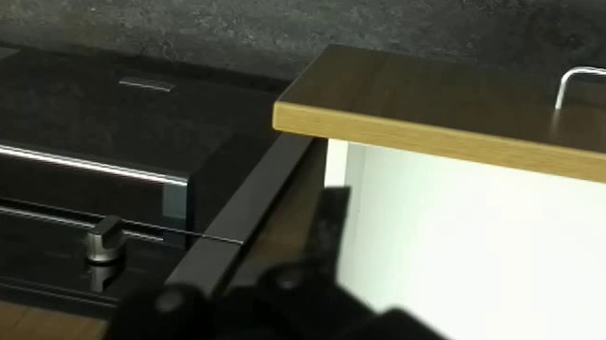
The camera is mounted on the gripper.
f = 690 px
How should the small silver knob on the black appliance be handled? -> Grip it lightly and turn gently.
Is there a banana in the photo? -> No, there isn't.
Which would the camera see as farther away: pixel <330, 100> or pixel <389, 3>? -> Pixel <389, 3> is farther.
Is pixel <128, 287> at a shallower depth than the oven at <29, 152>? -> Yes.
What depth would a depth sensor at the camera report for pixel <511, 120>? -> Roughly 41.8 centimeters.
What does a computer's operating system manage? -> Its hardware and running programs.
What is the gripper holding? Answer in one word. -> Nothing
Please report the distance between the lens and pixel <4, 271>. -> It's about 69.6 centimeters away.
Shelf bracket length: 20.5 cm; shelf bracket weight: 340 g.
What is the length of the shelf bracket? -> The shelf bracket is 20.5 cm long.
